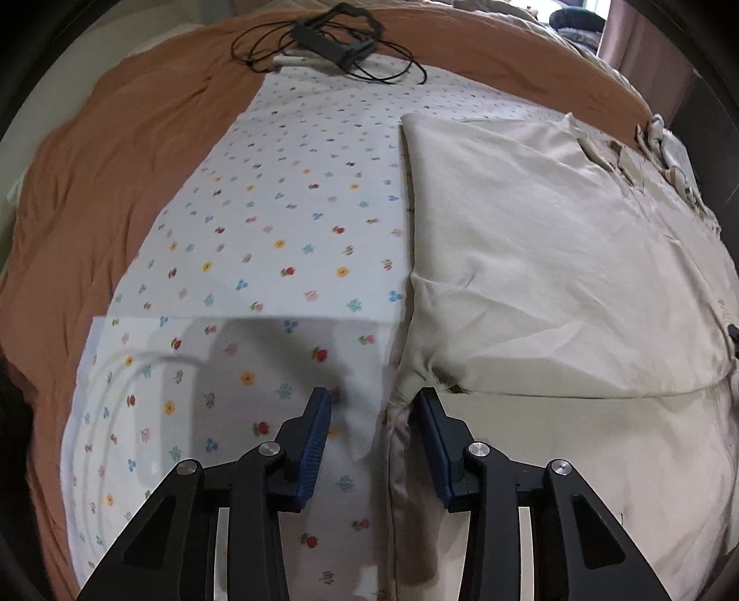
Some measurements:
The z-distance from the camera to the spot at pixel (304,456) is 0.073 m.
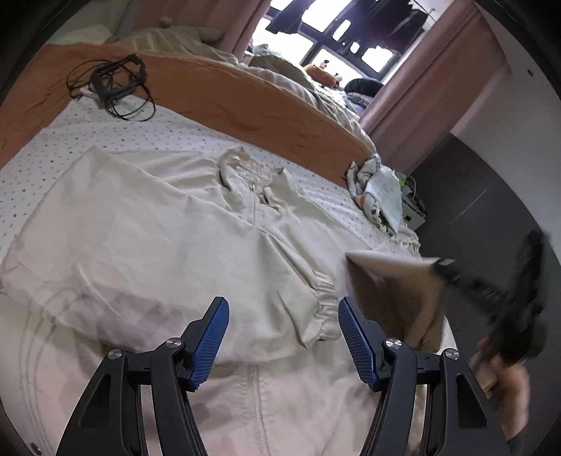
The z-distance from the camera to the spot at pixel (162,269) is 0.207 m.
